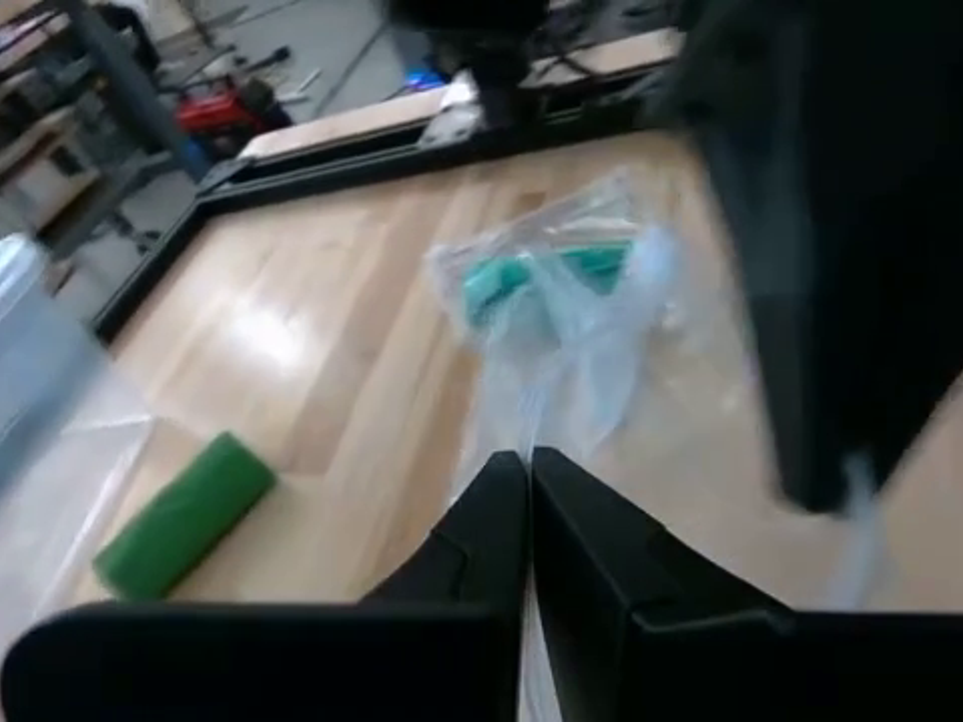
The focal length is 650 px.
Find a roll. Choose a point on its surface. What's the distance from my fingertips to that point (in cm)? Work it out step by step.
Where the fingertips would meet: pixel (517, 480), depth ~ 11.0 cm
Roll: pixel (187, 514), depth ~ 36.8 cm
Ahead = object depth - fingertip depth = 36.8 - 11.0 = 25.8 cm
Right of the fingertips ~ -16.3 cm
Down from the fingertips ~ 6.5 cm
Straight-line distance = sqrt(ahead**2 + right**2 + down**2) = sqrt(25.8**2 + (-16.3)**2 + 6.5**2) = 31.2 cm
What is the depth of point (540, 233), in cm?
46.4
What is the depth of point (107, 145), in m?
2.443
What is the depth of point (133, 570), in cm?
35.2
